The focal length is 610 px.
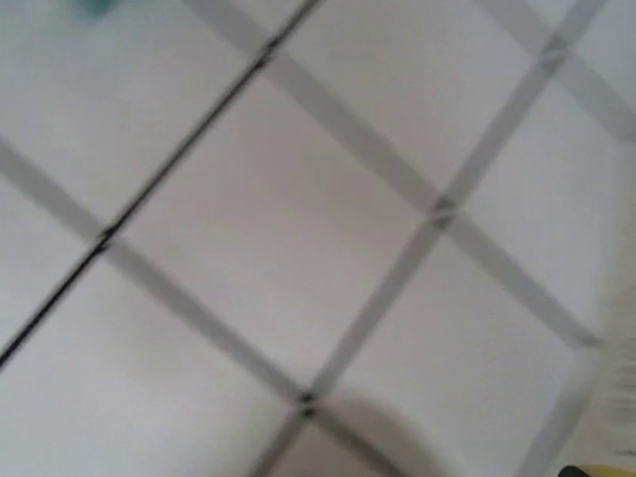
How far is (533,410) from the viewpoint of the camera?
0.878 ft

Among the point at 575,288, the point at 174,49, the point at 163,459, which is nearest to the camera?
the point at 163,459

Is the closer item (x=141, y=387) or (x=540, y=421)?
(x=141, y=387)

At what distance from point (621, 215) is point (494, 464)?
13.2 cm

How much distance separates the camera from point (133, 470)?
0.205 metres

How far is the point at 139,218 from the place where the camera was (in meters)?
0.219

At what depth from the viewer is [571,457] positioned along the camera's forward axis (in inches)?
10.57

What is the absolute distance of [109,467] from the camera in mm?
202

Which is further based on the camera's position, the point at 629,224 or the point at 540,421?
the point at 629,224

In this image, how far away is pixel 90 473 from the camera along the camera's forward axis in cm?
19.9

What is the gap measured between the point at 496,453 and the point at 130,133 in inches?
7.81

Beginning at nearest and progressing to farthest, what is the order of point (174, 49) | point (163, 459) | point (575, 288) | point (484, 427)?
point (163, 459) < point (174, 49) < point (484, 427) < point (575, 288)

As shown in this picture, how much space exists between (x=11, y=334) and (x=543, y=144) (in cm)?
24.0

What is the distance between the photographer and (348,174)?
252 mm

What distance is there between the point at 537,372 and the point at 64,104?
0.224 meters

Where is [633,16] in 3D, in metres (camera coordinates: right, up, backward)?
(0.154, 0.109, -0.319)

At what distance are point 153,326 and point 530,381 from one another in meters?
0.164

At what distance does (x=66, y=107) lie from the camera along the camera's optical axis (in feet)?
0.705

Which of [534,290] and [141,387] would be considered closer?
[141,387]

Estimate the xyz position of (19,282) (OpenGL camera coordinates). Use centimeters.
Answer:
(-10.5, -1.5, -20.0)

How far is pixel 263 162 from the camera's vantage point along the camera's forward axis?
23.9 centimetres

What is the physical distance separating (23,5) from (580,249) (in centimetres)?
25.5

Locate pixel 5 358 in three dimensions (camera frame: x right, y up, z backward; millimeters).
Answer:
(-108, -41, -195)
